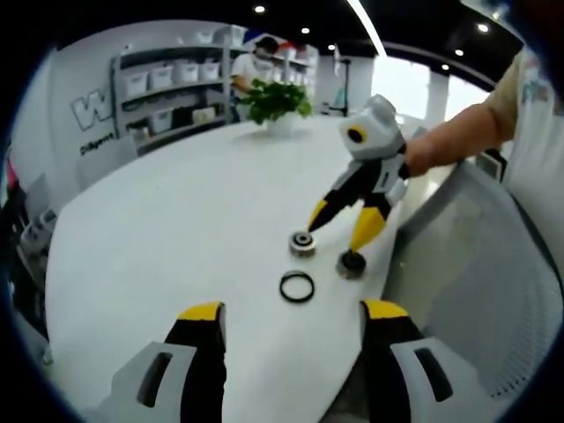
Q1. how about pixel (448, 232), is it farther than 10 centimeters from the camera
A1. yes

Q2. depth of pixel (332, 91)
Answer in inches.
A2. 154.7 inches

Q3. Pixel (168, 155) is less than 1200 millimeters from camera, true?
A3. yes

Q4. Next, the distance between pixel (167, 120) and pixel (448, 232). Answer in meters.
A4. 2.537 meters

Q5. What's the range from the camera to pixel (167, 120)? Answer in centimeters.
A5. 168.3 centimeters

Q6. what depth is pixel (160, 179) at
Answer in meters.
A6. 0.503 meters

